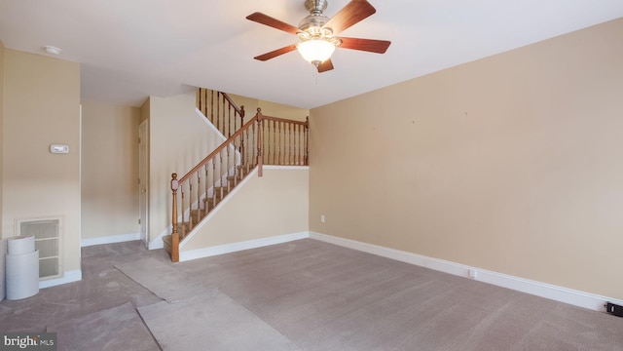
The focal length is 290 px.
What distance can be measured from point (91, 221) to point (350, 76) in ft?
17.3

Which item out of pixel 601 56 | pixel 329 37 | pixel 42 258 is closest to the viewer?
pixel 329 37

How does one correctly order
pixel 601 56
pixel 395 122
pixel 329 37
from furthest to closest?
pixel 395 122
pixel 601 56
pixel 329 37

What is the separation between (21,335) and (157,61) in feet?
9.53

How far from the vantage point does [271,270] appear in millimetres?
3875

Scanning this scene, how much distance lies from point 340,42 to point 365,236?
3.34m

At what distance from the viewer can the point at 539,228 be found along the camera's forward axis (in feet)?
9.96

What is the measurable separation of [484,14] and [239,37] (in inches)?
87.1

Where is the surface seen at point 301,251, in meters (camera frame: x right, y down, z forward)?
(-0.17, 1.28, 4.89)

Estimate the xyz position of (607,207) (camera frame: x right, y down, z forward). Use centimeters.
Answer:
(274, 29, 266)

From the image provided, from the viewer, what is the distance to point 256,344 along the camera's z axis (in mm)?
2158

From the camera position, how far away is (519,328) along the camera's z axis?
7.89 feet

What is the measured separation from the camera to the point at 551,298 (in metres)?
2.93

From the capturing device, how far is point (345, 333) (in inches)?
91.1

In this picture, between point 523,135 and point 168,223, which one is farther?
point 168,223

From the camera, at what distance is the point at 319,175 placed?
582 centimetres

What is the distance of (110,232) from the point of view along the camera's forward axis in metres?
5.49

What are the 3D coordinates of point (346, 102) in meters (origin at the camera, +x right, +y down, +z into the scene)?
(0.63, -1.32, 5.24)

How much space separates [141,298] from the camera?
2969 mm

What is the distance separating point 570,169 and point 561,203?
13.8 inches

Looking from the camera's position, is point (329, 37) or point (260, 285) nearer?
point (329, 37)

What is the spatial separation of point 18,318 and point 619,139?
5628 mm

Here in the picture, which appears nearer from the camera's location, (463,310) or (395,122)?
(463,310)
